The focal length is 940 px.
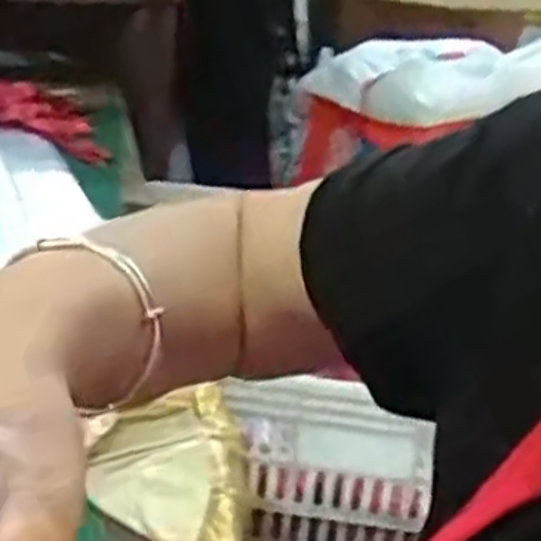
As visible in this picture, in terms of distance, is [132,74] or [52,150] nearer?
[52,150]

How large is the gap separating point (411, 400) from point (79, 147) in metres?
0.869

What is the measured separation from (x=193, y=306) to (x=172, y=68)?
124.9 centimetres

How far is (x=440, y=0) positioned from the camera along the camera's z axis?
1891 millimetres

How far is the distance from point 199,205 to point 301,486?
0.693 m

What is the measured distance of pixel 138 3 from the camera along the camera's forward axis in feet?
4.393

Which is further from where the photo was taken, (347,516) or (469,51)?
(469,51)

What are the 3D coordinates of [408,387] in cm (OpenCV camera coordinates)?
(4.9, 4.2, 34.2)

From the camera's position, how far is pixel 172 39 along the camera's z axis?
59.42 inches

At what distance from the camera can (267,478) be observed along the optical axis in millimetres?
1014

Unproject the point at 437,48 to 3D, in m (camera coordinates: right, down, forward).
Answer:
(0.285, -0.380, 1.662)

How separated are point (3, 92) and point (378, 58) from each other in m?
0.689

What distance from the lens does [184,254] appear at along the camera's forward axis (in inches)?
14.29

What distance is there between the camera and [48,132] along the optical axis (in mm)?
1155

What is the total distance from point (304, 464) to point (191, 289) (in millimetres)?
663

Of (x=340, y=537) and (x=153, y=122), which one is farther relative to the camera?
(x=153, y=122)

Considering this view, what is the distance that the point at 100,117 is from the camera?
121.0cm

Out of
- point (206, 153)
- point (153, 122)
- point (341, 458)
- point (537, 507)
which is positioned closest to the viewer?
point (537, 507)

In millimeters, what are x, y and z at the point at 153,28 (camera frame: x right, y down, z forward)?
(-176, -362, 1416)

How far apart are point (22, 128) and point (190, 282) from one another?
86.9 cm

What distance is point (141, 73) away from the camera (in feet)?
4.806

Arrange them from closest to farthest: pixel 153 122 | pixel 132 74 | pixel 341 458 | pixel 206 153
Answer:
pixel 341 458, pixel 132 74, pixel 153 122, pixel 206 153

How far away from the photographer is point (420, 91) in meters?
1.643
